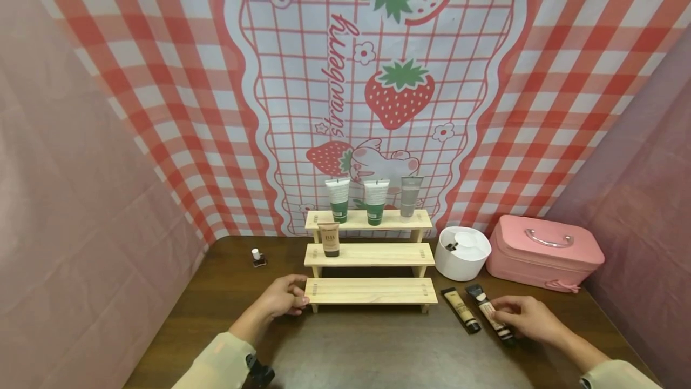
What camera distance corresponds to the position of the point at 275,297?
50.0 cm

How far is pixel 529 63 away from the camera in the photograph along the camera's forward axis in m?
0.457

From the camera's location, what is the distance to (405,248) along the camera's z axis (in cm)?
62.0

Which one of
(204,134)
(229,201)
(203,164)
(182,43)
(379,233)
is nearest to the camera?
(182,43)

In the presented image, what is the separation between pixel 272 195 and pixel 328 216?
160mm

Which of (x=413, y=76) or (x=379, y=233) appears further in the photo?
(x=379, y=233)

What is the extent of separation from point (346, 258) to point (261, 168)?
0.303 metres

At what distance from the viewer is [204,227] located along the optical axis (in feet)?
2.363

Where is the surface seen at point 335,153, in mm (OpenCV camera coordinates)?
(-21, -98, 561)

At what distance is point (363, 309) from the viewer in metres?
0.603

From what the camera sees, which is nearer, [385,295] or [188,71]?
[188,71]

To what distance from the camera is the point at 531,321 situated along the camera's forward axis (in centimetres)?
47.4

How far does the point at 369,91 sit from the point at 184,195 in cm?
50.2

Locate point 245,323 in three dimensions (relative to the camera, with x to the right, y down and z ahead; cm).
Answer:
(-17.3, 24.8, 45.1)

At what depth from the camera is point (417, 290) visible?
0.589m

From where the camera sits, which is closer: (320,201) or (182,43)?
(182,43)

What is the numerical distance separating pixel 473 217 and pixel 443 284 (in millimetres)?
225

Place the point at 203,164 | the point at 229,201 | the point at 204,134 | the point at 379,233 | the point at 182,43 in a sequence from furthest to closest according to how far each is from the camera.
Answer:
the point at 379,233 → the point at 229,201 → the point at 203,164 → the point at 204,134 → the point at 182,43

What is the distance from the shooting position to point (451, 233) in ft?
2.150

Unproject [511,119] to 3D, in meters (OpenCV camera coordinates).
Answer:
(0.347, -0.173, 0.543)

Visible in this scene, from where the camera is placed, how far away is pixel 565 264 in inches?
23.05

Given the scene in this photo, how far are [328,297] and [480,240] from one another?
39.1 cm

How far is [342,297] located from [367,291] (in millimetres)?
58
